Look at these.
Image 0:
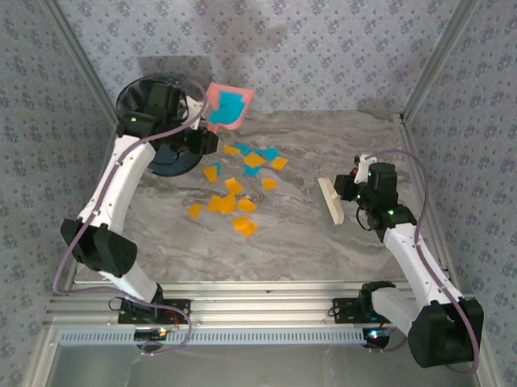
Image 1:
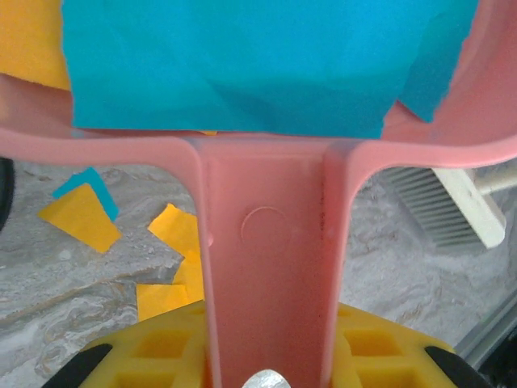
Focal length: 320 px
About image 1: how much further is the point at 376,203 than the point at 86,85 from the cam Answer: About 0.390 m.
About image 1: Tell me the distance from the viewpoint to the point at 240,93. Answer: About 0.082 m.
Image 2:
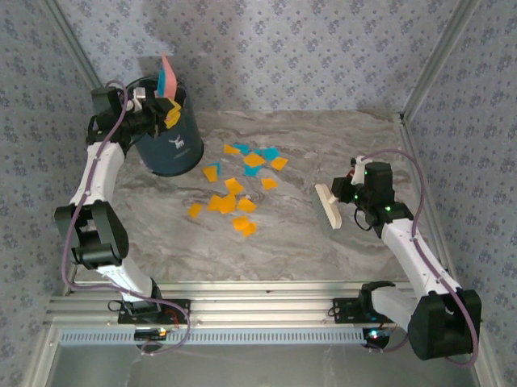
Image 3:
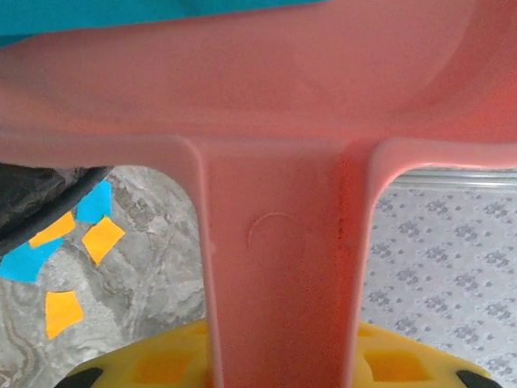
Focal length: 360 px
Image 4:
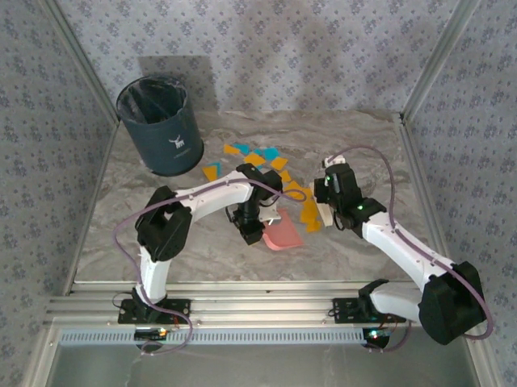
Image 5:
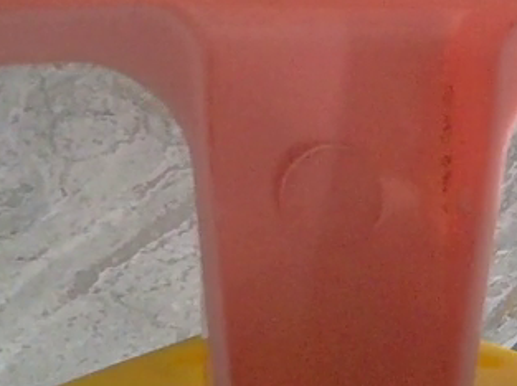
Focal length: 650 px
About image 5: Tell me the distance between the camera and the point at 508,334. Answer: About 0.198 m.
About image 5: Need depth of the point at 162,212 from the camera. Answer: About 0.148 m.
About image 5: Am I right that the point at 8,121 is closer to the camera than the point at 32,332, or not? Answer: Yes.
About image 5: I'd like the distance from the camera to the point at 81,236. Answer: About 0.151 m.
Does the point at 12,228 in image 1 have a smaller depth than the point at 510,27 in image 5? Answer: No.
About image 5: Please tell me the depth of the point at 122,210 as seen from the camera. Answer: About 0.147 m.
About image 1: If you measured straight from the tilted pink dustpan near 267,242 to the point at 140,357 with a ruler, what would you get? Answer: About 0.035 m.
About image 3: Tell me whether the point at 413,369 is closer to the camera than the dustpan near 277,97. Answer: Yes.
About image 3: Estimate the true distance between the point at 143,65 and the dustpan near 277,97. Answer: About 0.032 m.
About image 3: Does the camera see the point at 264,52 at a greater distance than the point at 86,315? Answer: No.
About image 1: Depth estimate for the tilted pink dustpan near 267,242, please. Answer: About 0.056 m.
